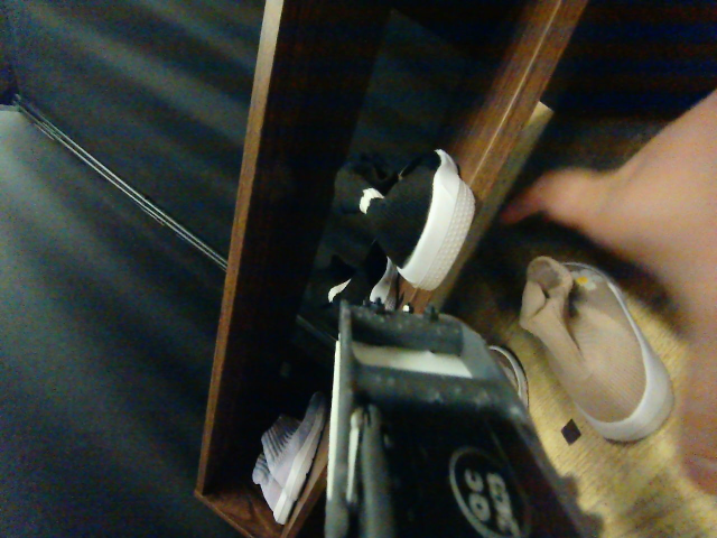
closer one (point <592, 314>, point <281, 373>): Point <592, 314>
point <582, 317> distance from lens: 20.5 centimetres
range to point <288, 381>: 38.1 centimetres
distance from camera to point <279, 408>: 33.9 centimetres
